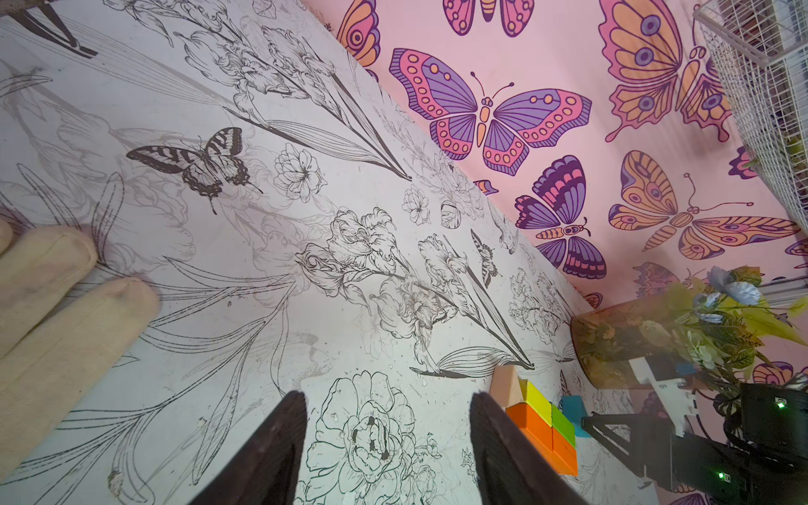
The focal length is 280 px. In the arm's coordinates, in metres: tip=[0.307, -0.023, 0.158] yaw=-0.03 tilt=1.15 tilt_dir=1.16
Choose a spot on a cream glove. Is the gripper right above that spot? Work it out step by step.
Cream glove: pixel (57, 353)
Where the gripper would land: (253, 419)
Gap right in the picture ≈ -0.104 m
Gap up in the picture ≈ 0.025 m
Picture right, in the arm's axes = (cos(yaw), sin(yaw)) = (cos(-0.03), sin(-0.03)) = (1.000, -0.030)
Picture up, in the arm's axes = (-sin(yaw), cos(yaw)) = (0.030, 1.000)
Move = gap right · picture right + gap up · picture up = -0.104 · (1.000, -0.030) + 0.025 · (0.030, 1.000) = (-0.103, 0.028) m
New position = tip + move = (0.307, -0.023) + (-0.103, 0.028) = (0.204, 0.005) m
Length of the move = √((-0.103)² + 0.028²) = 0.107 m
Lined up (within 0.02 m)? 0.107 ≥ 0.02, so no
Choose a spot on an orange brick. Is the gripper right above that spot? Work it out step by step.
Orange brick: pixel (565, 451)
Where the gripper would land: (253, 419)
Gap right in the picture ≈ 0.385 m
Gap up in the picture ≈ -0.027 m
Picture right, in the arm's axes = (cos(yaw), sin(yaw)) = (cos(-0.03), sin(-0.03)) = (1.000, -0.030)
Picture up, in the arm's axes = (-sin(yaw), cos(yaw)) = (0.030, 1.000)
Move = gap right · picture right + gap up · picture up = 0.385 · (1.000, -0.030) + (-0.027) · (0.030, 1.000) = (0.384, -0.039) m
New position = tip + move = (0.307, -0.023) + (0.384, -0.039) = (0.691, -0.062) m
Length of the move = √(0.384² + (-0.039)²) = 0.386 m
Lined up (within 0.02 m)? 0.386 ≥ 0.02, so no
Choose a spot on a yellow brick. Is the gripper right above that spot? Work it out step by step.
Yellow brick: pixel (534, 398)
Where the gripper would land: (253, 419)
Gap right in the picture ≈ 0.335 m
Gap up in the picture ≈ 0.027 m
Picture right, in the arm's axes = (cos(yaw), sin(yaw)) = (cos(-0.03), sin(-0.03)) = (1.000, -0.030)
Picture up, in the arm's axes = (-sin(yaw), cos(yaw)) = (0.030, 1.000)
Move = gap right · picture right + gap up · picture up = 0.335 · (1.000, -0.030) + 0.027 · (0.030, 1.000) = (0.336, 0.017) m
New position = tip + move = (0.307, -0.023) + (0.336, 0.017) = (0.643, -0.006) m
Length of the move = √(0.336² + 0.017²) = 0.336 m
Lined up (within 0.02 m)? 0.336 ≥ 0.02, so no
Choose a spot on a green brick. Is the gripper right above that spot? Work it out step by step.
Green brick: pixel (562, 425)
Where the gripper would land: (253, 419)
Gap right in the picture ≈ 0.395 m
Gap up in the picture ≈ 0.000 m
Picture right, in the arm's axes = (cos(yaw), sin(yaw)) = (cos(-0.03), sin(-0.03)) = (1.000, -0.030)
Picture up, in the arm's axes = (-sin(yaw), cos(yaw)) = (0.030, 1.000)
Move = gap right · picture right + gap up · picture up = 0.395 · (1.000, -0.030) + 0.000 · (0.030, 1.000) = (0.395, -0.012) m
New position = tip + move = (0.307, -0.023) + (0.395, -0.012) = (0.702, -0.035) m
Length of the move = √(0.395² + (-0.012)²) = 0.395 m
Lined up (within 0.02 m)? 0.395 ≥ 0.02, so no
